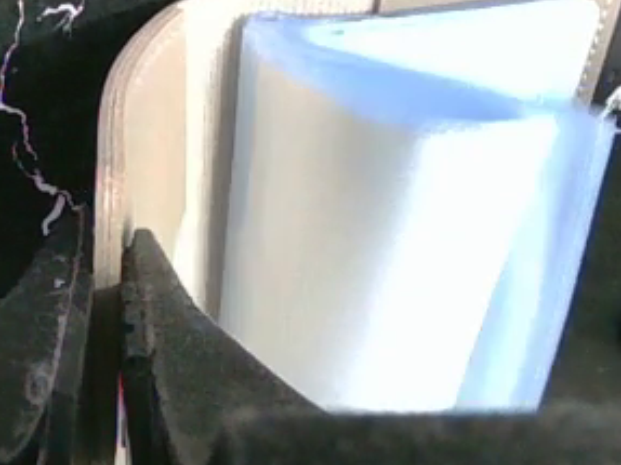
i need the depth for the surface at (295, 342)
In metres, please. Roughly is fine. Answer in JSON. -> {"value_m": 0.18}
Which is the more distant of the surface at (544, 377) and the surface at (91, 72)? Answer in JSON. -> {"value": "surface at (544, 377)"}
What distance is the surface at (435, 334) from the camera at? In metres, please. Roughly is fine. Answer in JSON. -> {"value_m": 0.17}
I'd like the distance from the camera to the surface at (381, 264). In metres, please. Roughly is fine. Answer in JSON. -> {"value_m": 0.16}
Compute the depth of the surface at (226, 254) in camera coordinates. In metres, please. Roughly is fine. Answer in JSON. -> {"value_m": 0.18}
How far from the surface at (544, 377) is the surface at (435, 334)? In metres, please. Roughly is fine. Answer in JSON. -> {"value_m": 0.03}
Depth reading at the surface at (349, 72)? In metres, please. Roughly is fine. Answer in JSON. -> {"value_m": 0.16}
